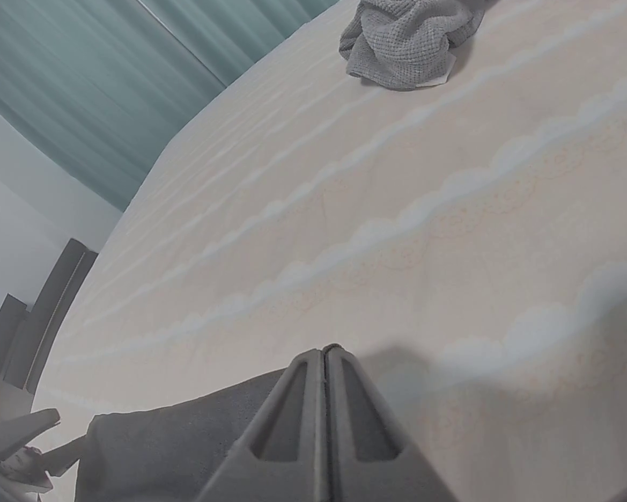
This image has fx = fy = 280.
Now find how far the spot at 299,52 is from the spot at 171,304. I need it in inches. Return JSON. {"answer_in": 23.9}
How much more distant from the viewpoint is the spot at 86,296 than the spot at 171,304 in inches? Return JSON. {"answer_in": 13.8}
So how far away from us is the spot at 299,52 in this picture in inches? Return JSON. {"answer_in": 21.8}
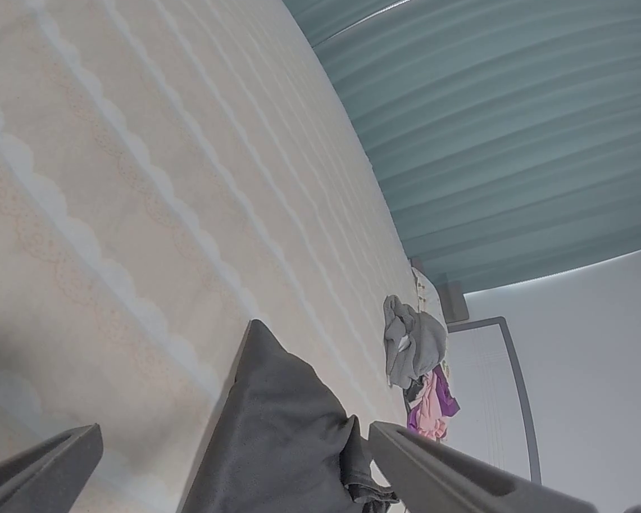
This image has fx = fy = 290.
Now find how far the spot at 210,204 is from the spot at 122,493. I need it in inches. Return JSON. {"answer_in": 8.0}
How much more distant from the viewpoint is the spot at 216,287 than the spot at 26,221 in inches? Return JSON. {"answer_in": 4.3}
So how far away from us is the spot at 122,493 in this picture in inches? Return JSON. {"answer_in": 3.5}
